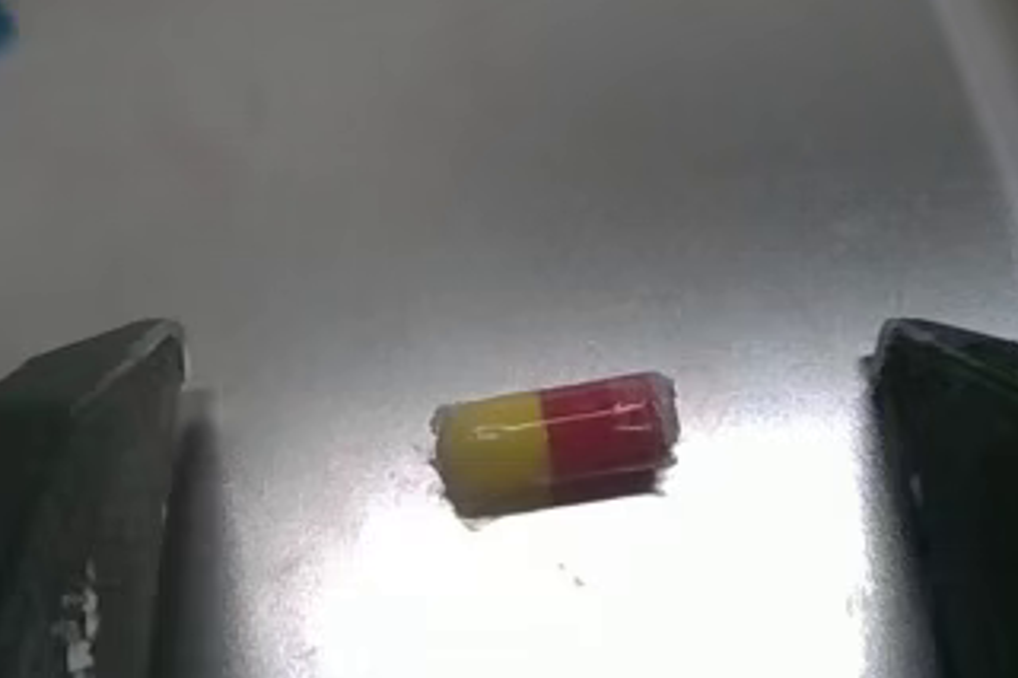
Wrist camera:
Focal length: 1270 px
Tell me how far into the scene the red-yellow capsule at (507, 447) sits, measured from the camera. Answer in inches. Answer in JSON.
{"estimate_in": 4}
